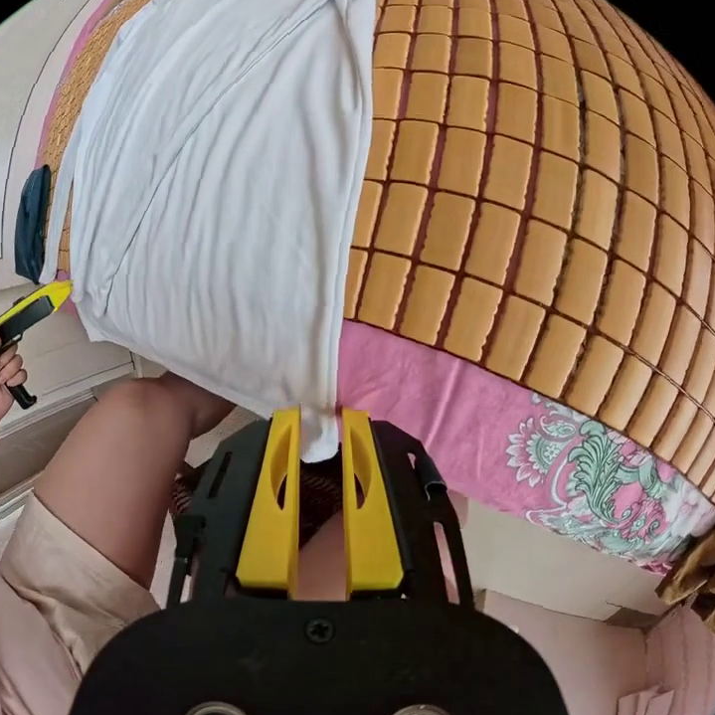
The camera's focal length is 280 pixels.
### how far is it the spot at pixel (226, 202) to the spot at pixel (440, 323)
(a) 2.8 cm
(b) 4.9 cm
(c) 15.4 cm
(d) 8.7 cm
(c) 15.4 cm

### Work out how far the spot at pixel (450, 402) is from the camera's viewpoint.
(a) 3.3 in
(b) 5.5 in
(b) 5.5 in

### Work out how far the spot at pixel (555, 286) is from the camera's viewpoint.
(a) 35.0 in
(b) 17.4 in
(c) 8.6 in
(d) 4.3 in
(d) 4.3 in

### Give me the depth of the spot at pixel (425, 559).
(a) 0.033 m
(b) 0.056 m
(b) 0.056 m

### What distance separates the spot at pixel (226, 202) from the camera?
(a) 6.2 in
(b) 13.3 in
(a) 6.2 in

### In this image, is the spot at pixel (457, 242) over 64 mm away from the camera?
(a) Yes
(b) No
(a) Yes

